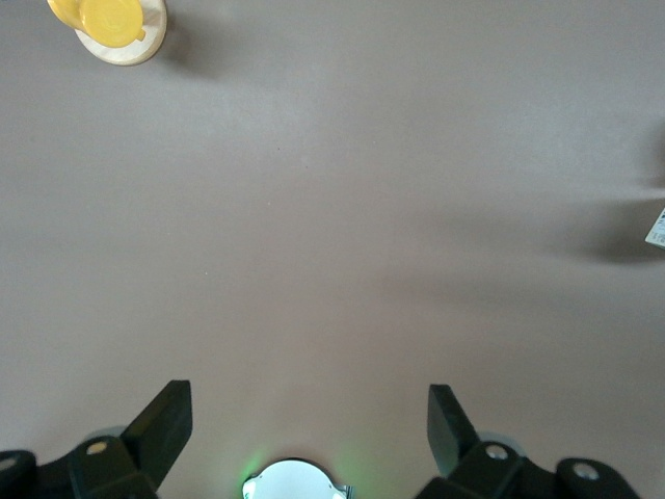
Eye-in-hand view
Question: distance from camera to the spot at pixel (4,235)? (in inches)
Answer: 25.3 inches

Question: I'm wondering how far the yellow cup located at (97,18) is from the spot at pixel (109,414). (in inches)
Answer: 24.9 inches

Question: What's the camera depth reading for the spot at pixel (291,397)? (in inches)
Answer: 27.0 inches

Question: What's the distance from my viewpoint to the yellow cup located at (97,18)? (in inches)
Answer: 16.3 inches

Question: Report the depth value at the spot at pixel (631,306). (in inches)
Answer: 24.3 inches

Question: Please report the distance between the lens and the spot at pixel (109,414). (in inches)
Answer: 28.2 inches

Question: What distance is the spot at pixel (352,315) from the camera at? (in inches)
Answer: 25.4 inches

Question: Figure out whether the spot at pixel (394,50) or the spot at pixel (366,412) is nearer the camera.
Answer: the spot at pixel (394,50)

